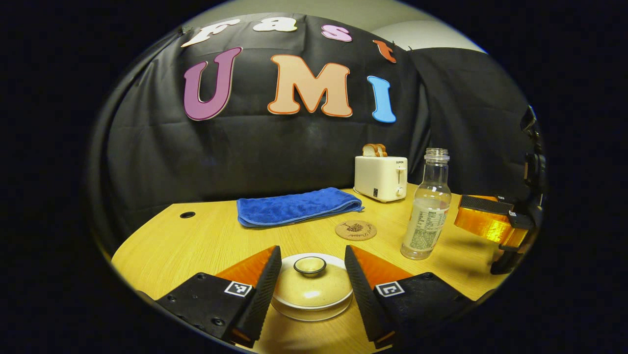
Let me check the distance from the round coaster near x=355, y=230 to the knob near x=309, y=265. Approx. 0.218 m
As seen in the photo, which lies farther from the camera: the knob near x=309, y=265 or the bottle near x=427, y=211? The bottle
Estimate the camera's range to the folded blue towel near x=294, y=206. Approx. 0.398 m
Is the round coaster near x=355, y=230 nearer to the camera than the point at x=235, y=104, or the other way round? The round coaster near x=355, y=230
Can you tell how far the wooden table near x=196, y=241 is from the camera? Approx. 0.237 m
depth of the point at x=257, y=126 Approx. 0.482 m
